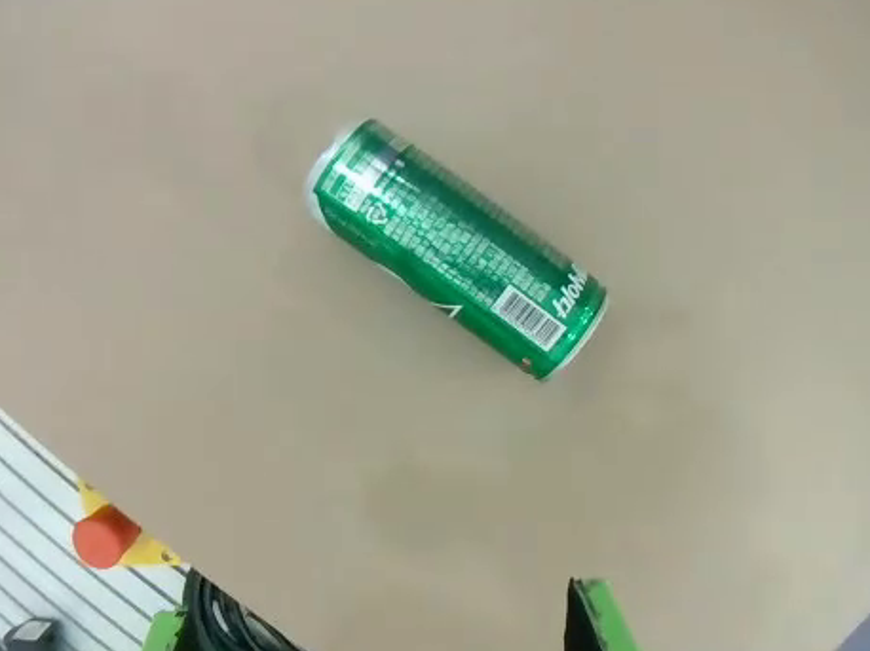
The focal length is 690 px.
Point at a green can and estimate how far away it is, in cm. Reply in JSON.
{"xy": [382, 194], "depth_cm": 27.2}
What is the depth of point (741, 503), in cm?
33.4
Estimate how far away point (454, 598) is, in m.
0.362
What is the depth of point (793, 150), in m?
0.294
